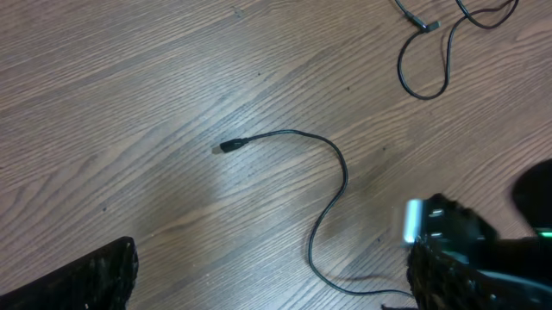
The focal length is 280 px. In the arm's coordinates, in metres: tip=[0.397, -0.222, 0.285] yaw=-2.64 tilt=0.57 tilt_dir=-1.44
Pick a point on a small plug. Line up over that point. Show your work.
Small plug: at (230, 145)
Where the gripper would land: (226, 195)
Gap right in the image ~ 0.003 m
Gap up in the image ~ 0.068 m
Image right, in the arm's axes = (cos(yaw), sin(yaw)) = (cos(-2.64), sin(-2.64)) = (-0.877, -0.481)
Image up, in the arm's axes = (-sin(yaw), cos(yaw)) = (0.481, -0.877)
Move = gap right * image right + gap up * image up = 0.003 * (-0.877, -0.481) + 0.068 * (0.481, -0.877) = (0.030, -0.061) m
Goal = tip + move = (0.397, -0.222) + (0.030, -0.061) = (0.427, -0.283) m
Distance to move = sqrt(0.030**2 + (-0.061)**2) = 0.068 m
Lined up already (within 0.02 m)? 0.068 >= 0.02, so no
